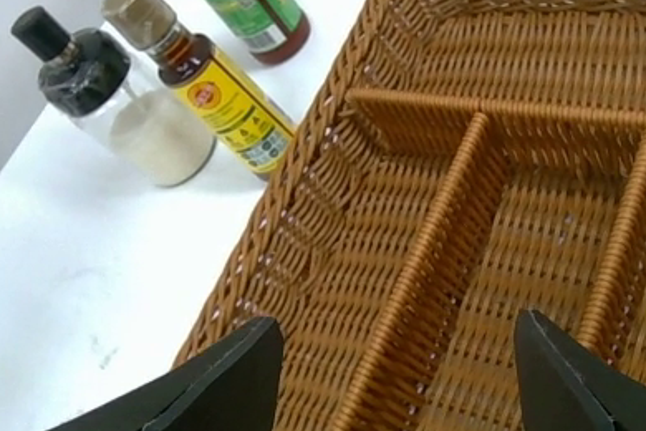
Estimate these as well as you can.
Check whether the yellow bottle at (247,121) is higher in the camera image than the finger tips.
Yes.
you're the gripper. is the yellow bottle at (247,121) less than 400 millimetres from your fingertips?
yes
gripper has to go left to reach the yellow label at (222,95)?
yes
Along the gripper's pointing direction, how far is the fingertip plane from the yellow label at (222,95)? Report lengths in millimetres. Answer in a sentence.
The yellow label at (222,95) lies ahead of the gripper tips, along the gripper axis, by 228 millimetres.
